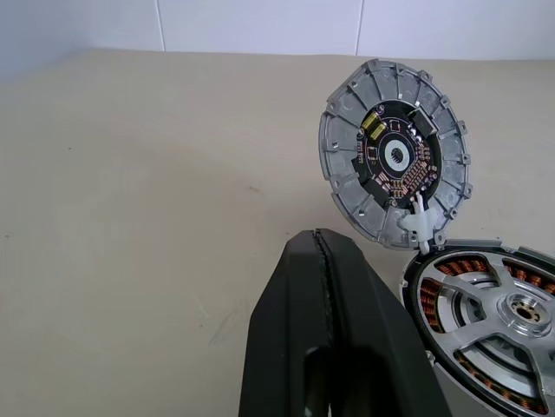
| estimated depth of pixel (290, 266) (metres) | 0.07 |
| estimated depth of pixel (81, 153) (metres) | 0.30 |
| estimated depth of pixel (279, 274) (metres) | 0.07 |
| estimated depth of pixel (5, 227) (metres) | 0.21 |
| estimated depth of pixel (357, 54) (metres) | 0.65 |
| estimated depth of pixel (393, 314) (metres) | 0.06 |
